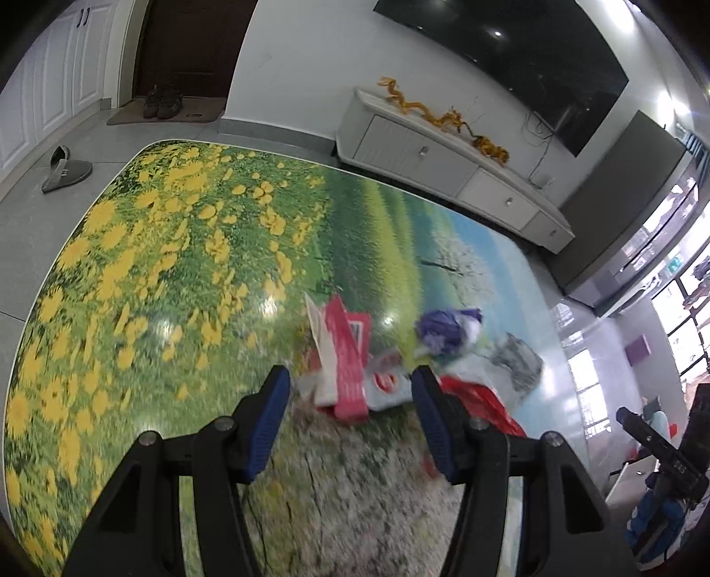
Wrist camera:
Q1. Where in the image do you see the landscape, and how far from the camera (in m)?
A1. <187, 249>, 0.174 m

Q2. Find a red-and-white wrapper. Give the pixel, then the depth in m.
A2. <346, 355>, 0.148 m

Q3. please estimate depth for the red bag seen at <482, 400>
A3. 0.139 m

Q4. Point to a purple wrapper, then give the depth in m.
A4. <448, 331>, 0.190 m

